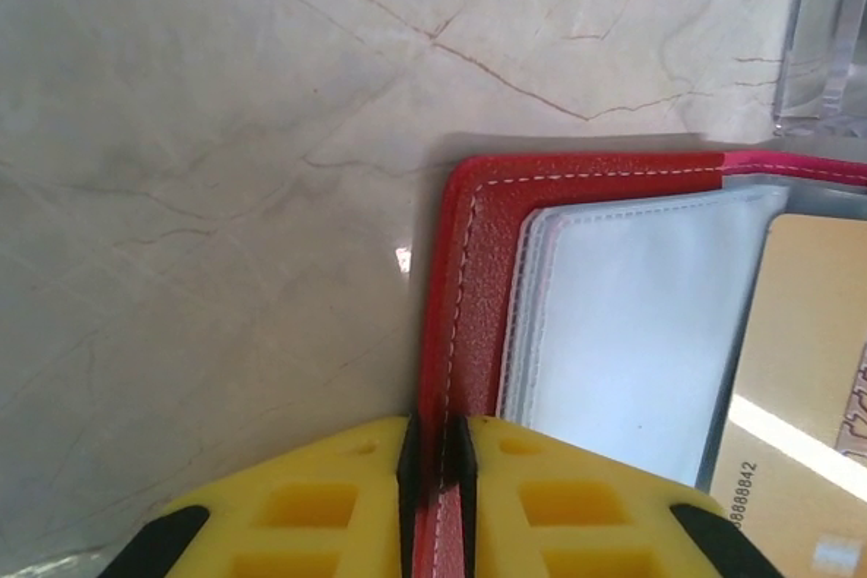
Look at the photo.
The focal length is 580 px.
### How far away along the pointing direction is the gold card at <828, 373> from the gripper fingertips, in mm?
approximately 22 mm

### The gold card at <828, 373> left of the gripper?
no

